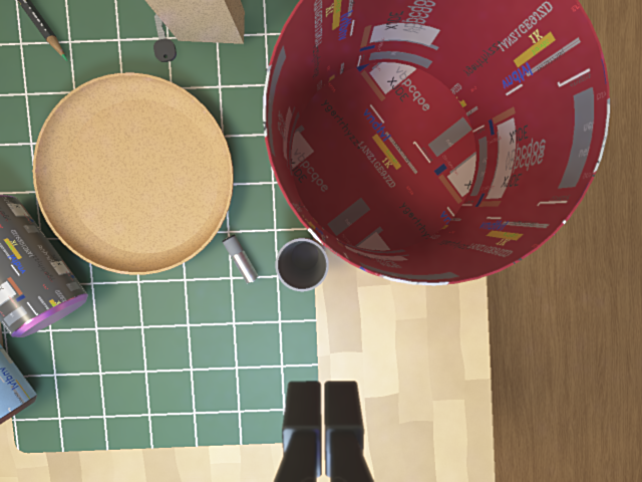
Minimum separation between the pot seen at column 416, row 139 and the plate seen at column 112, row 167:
2 inches
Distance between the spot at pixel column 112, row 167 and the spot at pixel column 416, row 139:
12 inches
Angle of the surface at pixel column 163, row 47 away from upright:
90 deg
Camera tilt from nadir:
5 deg
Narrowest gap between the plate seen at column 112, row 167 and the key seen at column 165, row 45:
1 inch
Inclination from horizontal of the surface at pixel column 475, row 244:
89 deg
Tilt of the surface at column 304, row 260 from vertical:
90 deg
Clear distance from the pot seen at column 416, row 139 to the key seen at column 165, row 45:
5 inches
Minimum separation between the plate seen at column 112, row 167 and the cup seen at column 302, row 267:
3 inches
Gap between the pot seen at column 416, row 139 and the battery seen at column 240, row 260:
3 inches
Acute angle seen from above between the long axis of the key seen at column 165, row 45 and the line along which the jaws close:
81 deg
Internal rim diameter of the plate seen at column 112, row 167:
7 inches
